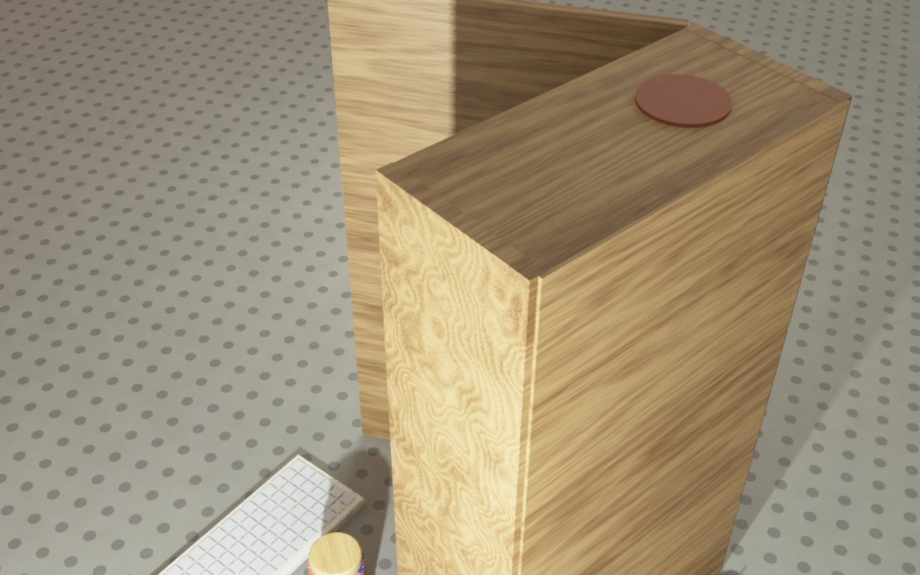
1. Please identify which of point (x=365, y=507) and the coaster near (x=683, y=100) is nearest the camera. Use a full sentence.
Of the coaster near (x=683, y=100) and point (x=365, y=507), the one nearer the lens is the coaster near (x=683, y=100).
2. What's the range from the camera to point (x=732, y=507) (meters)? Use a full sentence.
The z-distance from the camera to point (x=732, y=507) is 1.33m.
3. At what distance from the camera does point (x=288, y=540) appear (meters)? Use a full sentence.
The z-distance from the camera to point (x=288, y=540) is 1.45m.
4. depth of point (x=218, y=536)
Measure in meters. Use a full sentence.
Point (x=218, y=536) has a depth from the camera of 1.45m.
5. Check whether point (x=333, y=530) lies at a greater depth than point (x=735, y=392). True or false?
true
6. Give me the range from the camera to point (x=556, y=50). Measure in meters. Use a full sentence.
The distance between the lens and point (x=556, y=50) is 1.13m.
